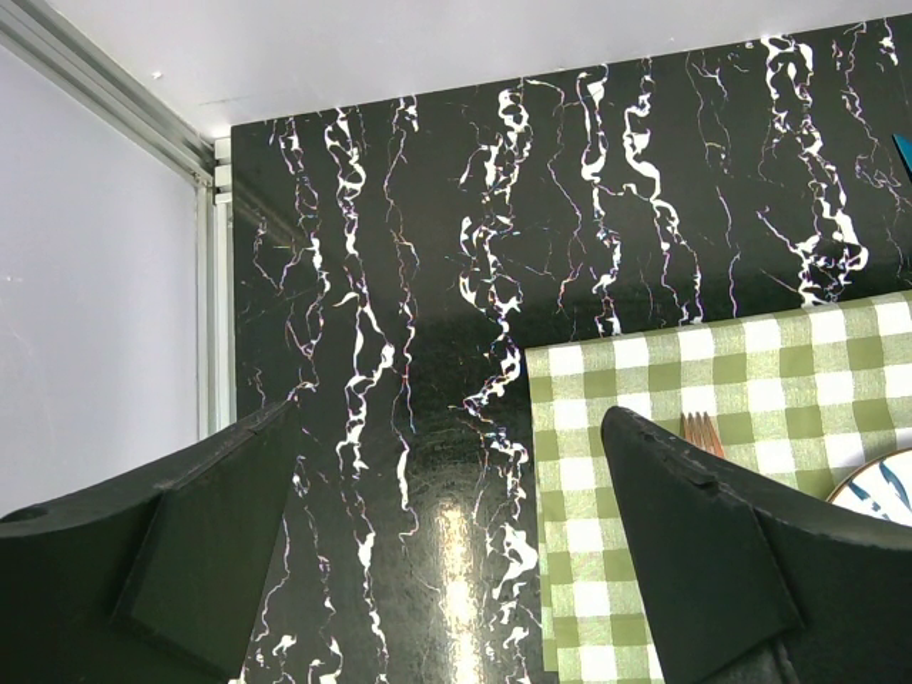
how far to the green-and-white checked cloth @ column 805, row 388 from the fingertips
In inches, please. A rough figure will do. Digits only.
15

